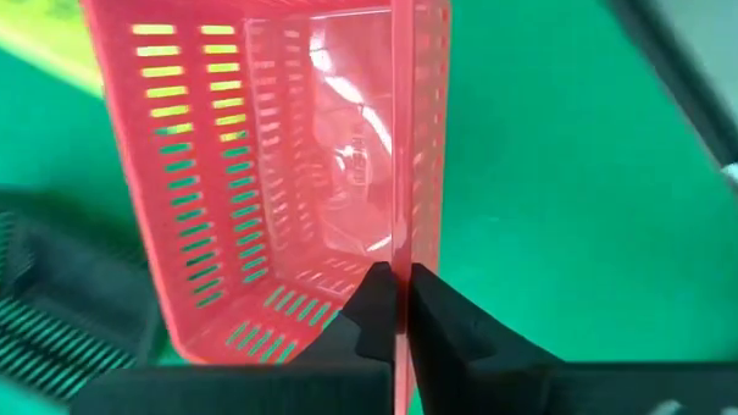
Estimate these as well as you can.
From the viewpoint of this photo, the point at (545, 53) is 8.8 inches away.
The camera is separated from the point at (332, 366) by 1.4 inches.
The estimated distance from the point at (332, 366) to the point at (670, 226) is 10.7 inches.
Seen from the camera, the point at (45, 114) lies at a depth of 10.2 inches.
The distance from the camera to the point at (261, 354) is 6.4 inches.
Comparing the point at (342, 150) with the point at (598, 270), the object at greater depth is the point at (598, 270).
